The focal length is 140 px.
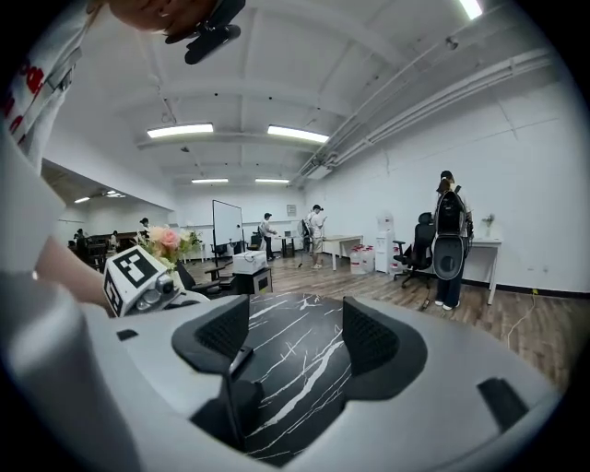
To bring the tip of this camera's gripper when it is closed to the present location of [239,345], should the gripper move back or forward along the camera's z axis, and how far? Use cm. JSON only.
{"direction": "back", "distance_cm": 3.7}

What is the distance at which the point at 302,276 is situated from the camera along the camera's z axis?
2989 mm

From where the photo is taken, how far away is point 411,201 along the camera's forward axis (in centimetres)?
212.0

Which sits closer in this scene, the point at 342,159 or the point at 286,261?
the point at 342,159

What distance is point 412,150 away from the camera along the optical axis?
192.1 cm

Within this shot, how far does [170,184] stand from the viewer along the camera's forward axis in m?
4.151

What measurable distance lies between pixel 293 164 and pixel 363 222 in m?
3.202

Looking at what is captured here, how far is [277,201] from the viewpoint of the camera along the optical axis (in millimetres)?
5981

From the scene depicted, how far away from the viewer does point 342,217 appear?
13.286ft

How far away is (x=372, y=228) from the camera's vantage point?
305.5 cm

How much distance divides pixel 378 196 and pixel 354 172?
1.054m

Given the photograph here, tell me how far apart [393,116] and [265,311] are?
3.544m

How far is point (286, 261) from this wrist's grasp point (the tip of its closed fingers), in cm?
455.7

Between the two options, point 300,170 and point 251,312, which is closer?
point 251,312

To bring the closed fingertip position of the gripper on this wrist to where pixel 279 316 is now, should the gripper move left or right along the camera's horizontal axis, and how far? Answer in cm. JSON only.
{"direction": "left", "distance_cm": 4.8}

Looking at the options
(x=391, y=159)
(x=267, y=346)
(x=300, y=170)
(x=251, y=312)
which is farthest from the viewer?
(x=300, y=170)

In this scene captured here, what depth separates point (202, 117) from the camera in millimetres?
2197

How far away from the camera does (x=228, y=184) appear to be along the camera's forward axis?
534.6 cm

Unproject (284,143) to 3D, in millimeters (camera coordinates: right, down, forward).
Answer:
(-269, -2261, 3241)

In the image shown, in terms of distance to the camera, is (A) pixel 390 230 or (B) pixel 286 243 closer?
(A) pixel 390 230

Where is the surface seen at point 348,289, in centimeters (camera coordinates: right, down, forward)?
(86.8, 95.6, 207.9)

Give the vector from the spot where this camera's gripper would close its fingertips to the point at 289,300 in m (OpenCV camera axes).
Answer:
(-0.019, 0.263, 0.482)

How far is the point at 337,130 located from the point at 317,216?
6.587ft

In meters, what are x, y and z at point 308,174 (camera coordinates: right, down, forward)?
(0.459, -1.887, 4.474)

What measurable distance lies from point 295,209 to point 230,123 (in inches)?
165.22

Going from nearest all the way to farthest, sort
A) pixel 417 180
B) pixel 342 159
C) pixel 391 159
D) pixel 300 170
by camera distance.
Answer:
1. pixel 417 180
2. pixel 391 159
3. pixel 342 159
4. pixel 300 170

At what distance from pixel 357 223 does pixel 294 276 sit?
2129 mm
